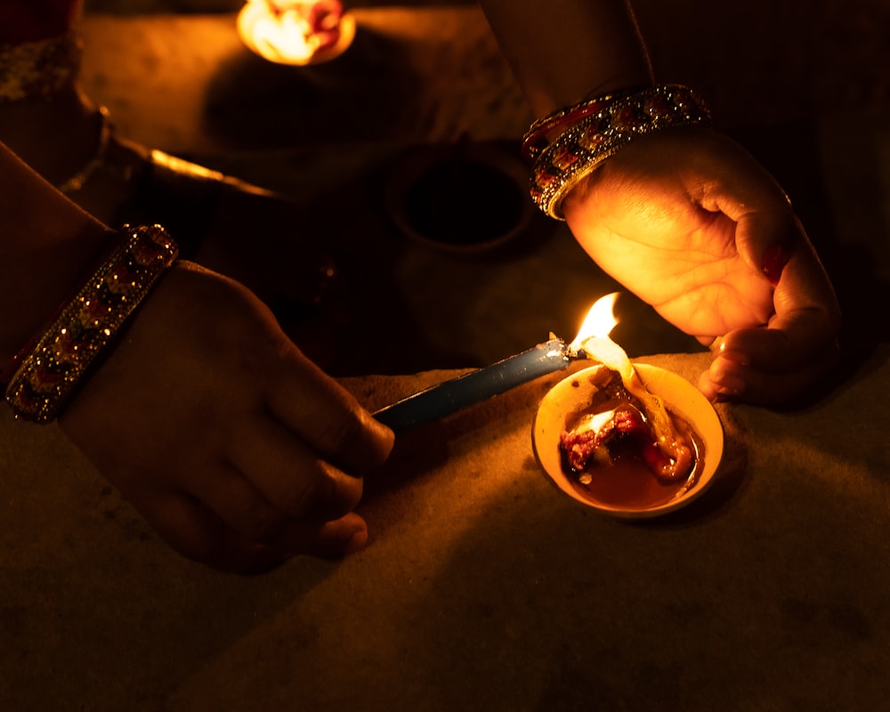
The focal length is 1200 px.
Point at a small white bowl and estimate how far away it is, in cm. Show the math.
Pixel: (674, 401)
Edge pixels: (533, 428), (722, 440)
Apparent size = sqrt((722 - 533)**2 + (440 - 428)**2) = 189 px
Physical size ~ 6.0 cm
Depth = focal length * physical size / apparent size = 1200 * 6.0 / 189 = 38.1 cm
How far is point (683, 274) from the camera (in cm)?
42.8
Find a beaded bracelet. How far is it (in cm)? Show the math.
Pixel: (608, 138)
Edge pixels: (529, 186), (688, 88)
Apparent size = sqrt((688 - 529)**2 + (186 - 88)**2) = 187 px
Physical size ~ 6.5 cm
Depth = focal length * physical size / apparent size = 1200 * 6.5 / 187 = 41.7 cm
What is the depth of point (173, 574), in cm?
37.1
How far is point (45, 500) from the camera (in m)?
0.389
